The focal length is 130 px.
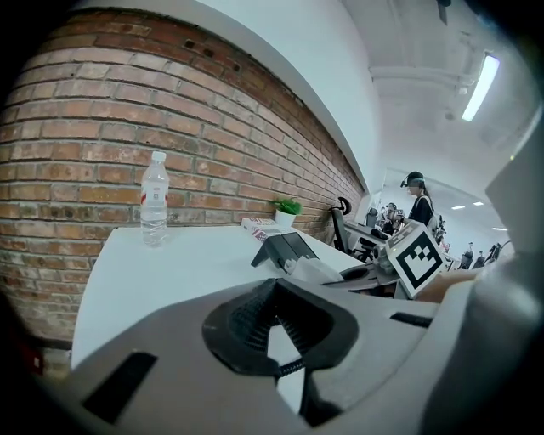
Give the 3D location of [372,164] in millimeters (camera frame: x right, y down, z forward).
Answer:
(1524, -802, 1608)

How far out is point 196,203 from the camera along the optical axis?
414 mm

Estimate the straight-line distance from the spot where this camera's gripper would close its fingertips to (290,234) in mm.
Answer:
220

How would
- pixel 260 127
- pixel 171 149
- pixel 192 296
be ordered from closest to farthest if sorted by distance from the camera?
pixel 192 296 → pixel 171 149 → pixel 260 127

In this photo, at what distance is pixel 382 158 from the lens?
2173mm

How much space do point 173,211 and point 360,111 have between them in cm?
152.0

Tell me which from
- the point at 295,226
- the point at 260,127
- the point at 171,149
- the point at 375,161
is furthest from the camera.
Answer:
the point at 375,161

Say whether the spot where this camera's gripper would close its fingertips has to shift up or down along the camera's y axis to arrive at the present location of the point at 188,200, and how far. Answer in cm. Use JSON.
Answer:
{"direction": "up", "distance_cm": 10.9}

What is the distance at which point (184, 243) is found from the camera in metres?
0.320

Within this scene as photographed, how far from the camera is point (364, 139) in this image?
104.6 centimetres

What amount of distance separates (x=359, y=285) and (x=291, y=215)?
505 mm

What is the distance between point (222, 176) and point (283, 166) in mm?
332

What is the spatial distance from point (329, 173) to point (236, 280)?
1095mm

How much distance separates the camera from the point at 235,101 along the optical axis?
36.8 centimetres

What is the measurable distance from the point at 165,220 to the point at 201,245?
121 millimetres

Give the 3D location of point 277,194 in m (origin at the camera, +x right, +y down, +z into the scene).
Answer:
(0.022, -0.116, 0.685)

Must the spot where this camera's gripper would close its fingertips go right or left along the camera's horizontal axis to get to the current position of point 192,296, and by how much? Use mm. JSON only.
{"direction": "left", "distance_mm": 151}

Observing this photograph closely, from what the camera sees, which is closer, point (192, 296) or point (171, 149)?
point (192, 296)

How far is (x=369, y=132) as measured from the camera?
3.712ft

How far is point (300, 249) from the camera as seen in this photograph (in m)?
0.298

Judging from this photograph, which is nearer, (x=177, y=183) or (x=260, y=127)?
(x=177, y=183)

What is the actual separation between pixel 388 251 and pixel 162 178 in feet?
1.432

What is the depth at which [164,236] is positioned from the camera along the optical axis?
0.907 ft

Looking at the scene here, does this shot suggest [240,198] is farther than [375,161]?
No

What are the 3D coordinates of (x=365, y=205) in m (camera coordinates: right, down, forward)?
(2.062, -0.252, 2.505)

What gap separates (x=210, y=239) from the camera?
391mm

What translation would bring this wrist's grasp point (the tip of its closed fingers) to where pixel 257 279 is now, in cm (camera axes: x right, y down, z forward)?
(-4.4, 9.4, 17.2)
